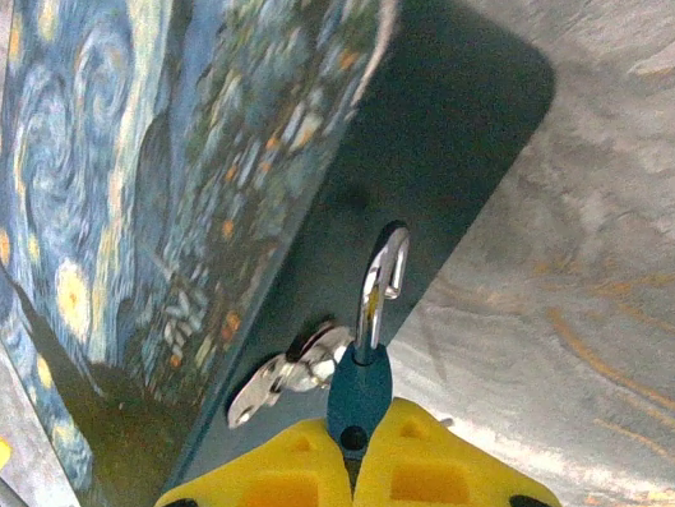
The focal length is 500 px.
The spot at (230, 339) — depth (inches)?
4
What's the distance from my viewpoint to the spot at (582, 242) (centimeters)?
12
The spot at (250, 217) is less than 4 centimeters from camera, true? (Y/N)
N
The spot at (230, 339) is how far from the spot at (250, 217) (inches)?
1
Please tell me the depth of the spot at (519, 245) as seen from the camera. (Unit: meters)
0.13
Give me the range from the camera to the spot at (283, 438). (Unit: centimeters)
8
